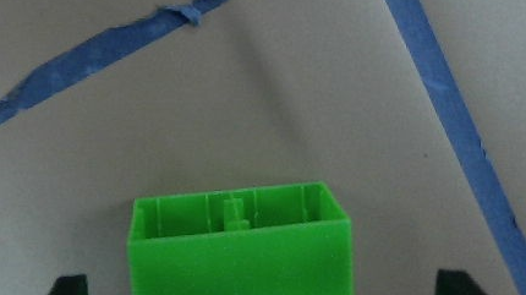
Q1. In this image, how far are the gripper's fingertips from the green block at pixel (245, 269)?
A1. 0.7 cm.

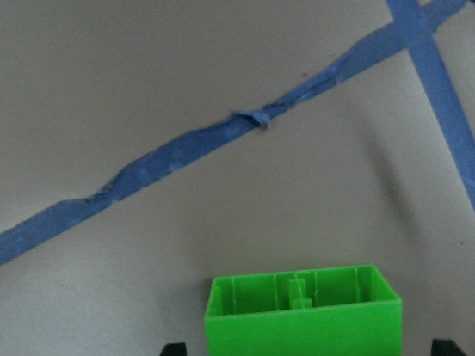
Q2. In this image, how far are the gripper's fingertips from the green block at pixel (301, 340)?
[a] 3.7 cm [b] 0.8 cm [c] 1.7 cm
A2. a

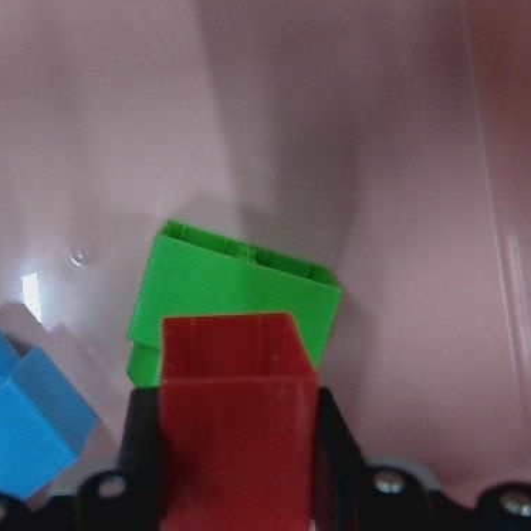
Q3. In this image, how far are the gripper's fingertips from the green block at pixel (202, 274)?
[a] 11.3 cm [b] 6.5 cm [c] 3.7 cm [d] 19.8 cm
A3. b

